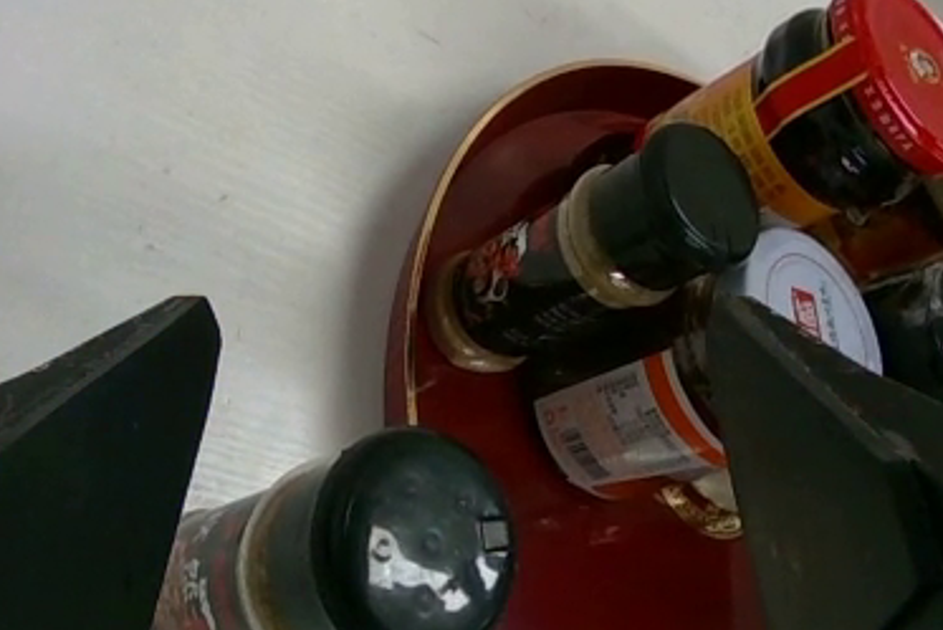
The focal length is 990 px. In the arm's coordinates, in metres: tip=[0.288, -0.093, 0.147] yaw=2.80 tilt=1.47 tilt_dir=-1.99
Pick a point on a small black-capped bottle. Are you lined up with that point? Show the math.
Small black-capped bottle: pixel (663, 218)
Where the gripper would land, going straight down: (128, 507)
Offset right in the picture ≈ 0.079 m
Offset up in the picture ≈ 0.060 m
Picture right, in the arm's axes = (cos(yaw), sin(yaw)) = (cos(2.80), sin(2.80)) = (-0.942, 0.335)
Picture up, in the arm's axes = (-sin(yaw), cos(yaw)) = (-0.335, -0.942)
Move = offset right × picture right + offset up × picture up = 0.079 × (-0.942, 0.335) + 0.060 × (-0.335, -0.942) = (-0.095, -0.030) m
New position = tip + move = (0.288, -0.093) + (-0.095, -0.030) = (0.193, -0.123) m
Distance to move = √((-0.095)² + (-0.030)²) = 0.100 m
Lined up (within 0.02 m)? 0.100 ≥ 0.02, so no
